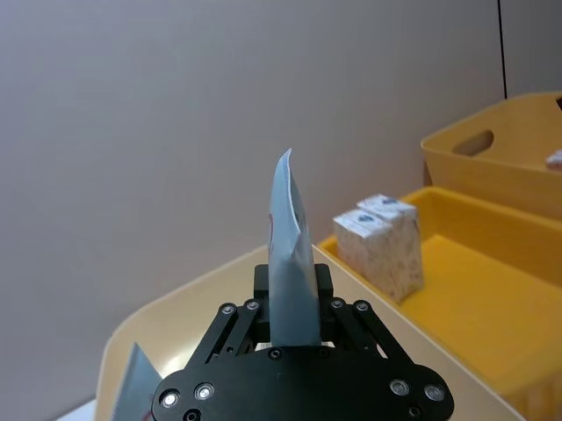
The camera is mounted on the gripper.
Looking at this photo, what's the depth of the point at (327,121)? 41.4 cm
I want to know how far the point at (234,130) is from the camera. 37.7 cm
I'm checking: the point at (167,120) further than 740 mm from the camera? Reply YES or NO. NO
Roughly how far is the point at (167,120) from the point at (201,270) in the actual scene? 17.5 cm
